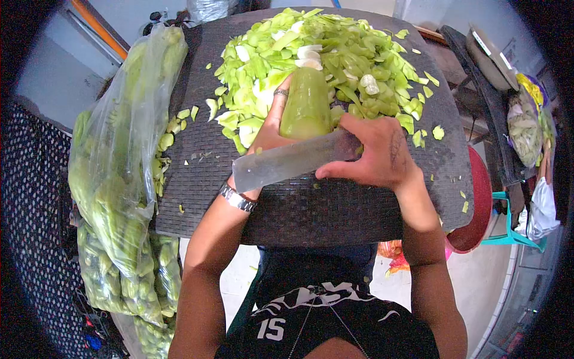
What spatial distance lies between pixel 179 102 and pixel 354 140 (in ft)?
1.43

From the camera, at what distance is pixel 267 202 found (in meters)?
0.34

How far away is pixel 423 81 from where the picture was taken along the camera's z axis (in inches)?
13.54

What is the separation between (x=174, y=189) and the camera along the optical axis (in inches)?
14.29

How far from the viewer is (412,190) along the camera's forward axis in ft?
0.72

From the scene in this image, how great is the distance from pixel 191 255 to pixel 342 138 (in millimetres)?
304

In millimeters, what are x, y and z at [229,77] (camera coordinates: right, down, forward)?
(-133, -234, 372)

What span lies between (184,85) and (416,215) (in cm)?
60.3

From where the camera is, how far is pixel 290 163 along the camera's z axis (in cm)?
20.6

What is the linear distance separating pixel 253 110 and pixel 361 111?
22.5cm

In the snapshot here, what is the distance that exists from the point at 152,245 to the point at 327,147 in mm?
1055

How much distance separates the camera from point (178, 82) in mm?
418

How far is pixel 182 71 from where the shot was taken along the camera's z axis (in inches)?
16.92

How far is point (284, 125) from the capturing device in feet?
0.77

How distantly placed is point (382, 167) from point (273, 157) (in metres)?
0.14

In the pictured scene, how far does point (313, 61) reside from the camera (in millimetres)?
319

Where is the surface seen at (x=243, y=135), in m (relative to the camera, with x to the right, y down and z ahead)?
(-0.086, -0.088, 0.367)

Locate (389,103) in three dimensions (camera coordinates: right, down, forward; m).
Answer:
(0.229, -0.166, 0.337)
